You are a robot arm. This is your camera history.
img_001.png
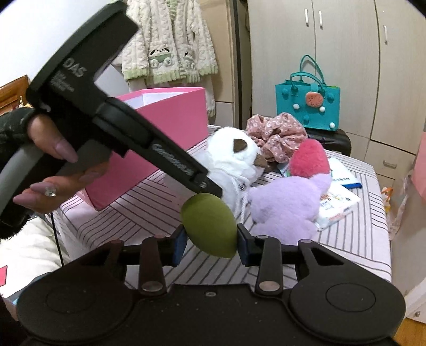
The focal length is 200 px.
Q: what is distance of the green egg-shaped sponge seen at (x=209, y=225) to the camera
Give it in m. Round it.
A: 0.13
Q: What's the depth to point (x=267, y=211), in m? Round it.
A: 0.18
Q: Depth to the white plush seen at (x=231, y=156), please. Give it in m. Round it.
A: 0.23
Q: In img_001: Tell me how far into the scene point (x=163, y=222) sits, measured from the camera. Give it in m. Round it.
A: 0.22
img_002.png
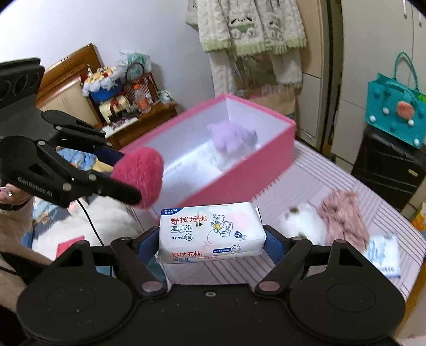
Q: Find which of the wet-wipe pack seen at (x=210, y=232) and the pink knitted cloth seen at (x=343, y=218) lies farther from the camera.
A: pink knitted cloth
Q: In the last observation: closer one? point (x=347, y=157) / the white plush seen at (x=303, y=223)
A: white plush seen at (x=303, y=223)
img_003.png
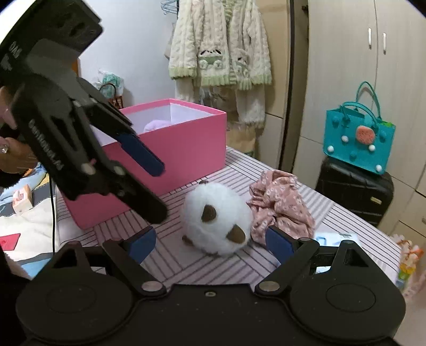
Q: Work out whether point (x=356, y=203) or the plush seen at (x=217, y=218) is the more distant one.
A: point (x=356, y=203)
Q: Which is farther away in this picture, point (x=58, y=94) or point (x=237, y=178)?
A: point (x=237, y=178)
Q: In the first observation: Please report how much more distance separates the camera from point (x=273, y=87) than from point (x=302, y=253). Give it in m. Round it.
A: 0.83
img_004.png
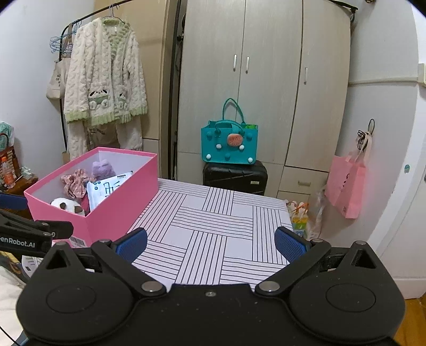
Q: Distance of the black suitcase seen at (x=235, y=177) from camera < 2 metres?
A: Yes.
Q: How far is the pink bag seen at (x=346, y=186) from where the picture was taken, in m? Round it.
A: 0.81
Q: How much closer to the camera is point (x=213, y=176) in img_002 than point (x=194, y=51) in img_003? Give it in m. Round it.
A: 0.35
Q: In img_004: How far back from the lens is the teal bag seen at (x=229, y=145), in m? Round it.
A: 1.00
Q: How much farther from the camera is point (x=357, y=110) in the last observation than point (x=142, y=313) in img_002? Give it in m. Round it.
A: 0.80
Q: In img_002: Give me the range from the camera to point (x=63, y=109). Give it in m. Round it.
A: 0.90
